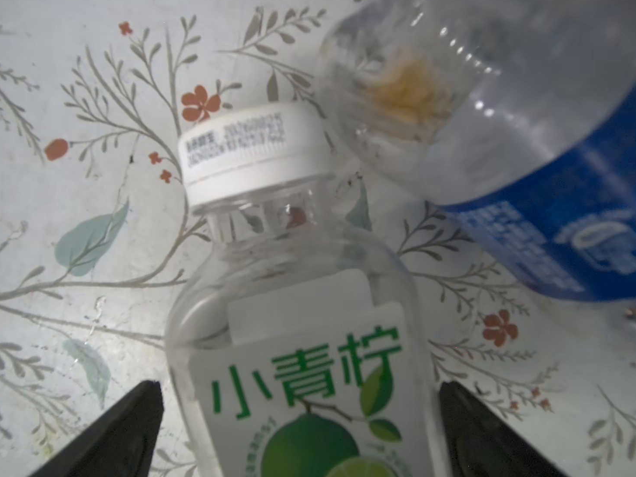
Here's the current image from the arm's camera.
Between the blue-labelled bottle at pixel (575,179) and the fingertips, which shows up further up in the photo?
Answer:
the blue-labelled bottle at pixel (575,179)
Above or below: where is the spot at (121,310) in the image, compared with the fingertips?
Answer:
above
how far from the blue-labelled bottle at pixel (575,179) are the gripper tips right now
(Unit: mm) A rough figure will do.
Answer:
89 millimeters
